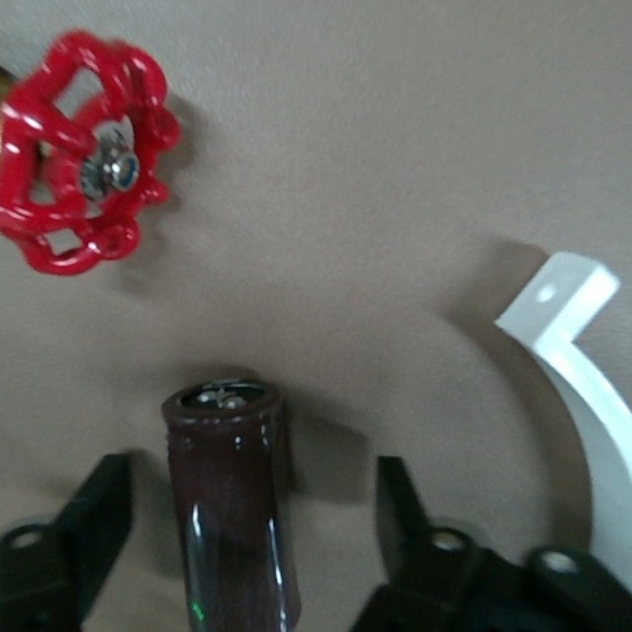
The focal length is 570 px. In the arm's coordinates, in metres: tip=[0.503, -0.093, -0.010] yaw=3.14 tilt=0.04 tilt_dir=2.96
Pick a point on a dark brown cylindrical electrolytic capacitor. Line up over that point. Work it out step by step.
Dark brown cylindrical electrolytic capacitor: at (232, 490)
Spot straight below the gripper: (252, 500)
Gap right in the image ≈ -0.003 m
Gap up in the image ≈ 0.019 m
Image right, in the arm's axes = (cos(yaw), sin(yaw)) = (cos(3.14), sin(3.14)) = (-1.000, 0.002)
Image up, in the arm's axes = (-sin(yaw), cos(yaw)) = (-0.002, -1.000)
Move = gap right · image right + gap up · image up = -0.003 · (-1.000, 0.002) + 0.019 · (-0.002, -1.000) = (0.003, -0.019) m
Target = tip + move = (0.503, -0.093) + (0.003, -0.019) = (0.506, -0.112) m
Length of the move = √(0.003² + (-0.019)²) = 0.019 m
Lined up before the move (within 0.02 m)? 0.019 < 0.02, so yes
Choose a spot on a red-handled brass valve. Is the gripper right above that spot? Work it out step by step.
Red-handled brass valve: at (49, 145)
Spot straight below the gripper: (252, 500)
Gap right in the image ≈ -0.033 m
Gap up in the image ≈ 0.093 m
Image right, in the arm's axes = (cos(yaw), sin(yaw)) = (cos(3.14), sin(3.14)) = (-1.000, 0.002)
Image up, in the arm's axes = (-sin(yaw), cos(yaw)) = (-0.002, -1.000)
Move = gap right · image right + gap up · image up = -0.033 · (-1.000, 0.002) + 0.093 · (-0.002, -1.000) = (0.033, -0.093) m
Target = tip + move = (0.503, -0.093) + (0.033, -0.093) = (0.536, -0.186) m
Length of the move = √(0.033² + (-0.093)²) = 0.099 m
Lined up (within 0.02 m)? 0.099 ≥ 0.02, so no
